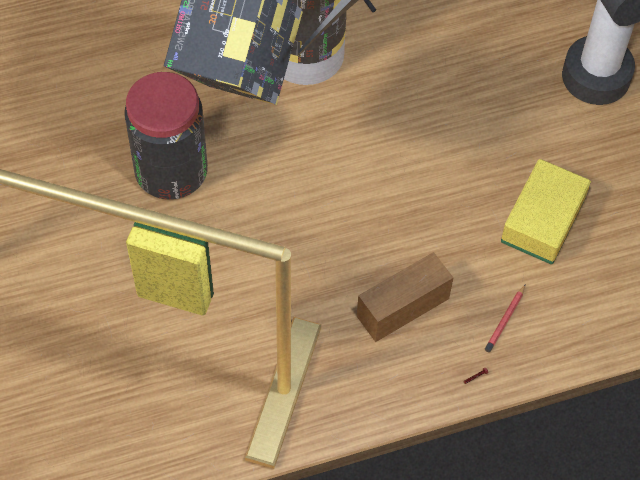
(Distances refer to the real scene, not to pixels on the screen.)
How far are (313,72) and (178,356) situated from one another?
1.198ft

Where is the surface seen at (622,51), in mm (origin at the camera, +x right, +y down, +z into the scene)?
(328, -205, 1617)

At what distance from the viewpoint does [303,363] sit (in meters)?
1.498

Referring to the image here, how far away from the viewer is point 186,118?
1493 mm

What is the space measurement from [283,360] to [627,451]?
99.2cm

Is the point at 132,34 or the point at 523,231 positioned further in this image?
the point at 132,34

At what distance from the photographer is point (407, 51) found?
1705mm

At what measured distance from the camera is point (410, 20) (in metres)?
1.727

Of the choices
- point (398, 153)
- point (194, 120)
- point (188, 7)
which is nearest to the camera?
point (188, 7)

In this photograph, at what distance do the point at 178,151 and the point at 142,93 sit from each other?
2.71 inches

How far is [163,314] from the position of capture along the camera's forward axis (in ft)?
5.038

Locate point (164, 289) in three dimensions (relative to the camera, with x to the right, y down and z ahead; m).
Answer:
(-0.137, 0.044, 1.314)

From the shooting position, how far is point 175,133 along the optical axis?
1.495 metres

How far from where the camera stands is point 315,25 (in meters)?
1.586

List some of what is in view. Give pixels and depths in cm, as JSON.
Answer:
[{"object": "block", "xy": [404, 296], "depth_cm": 149.7}]

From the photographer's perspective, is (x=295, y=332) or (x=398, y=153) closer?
(x=295, y=332)

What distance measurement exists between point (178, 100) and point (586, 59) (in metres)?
0.461

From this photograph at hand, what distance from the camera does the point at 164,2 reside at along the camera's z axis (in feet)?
5.686
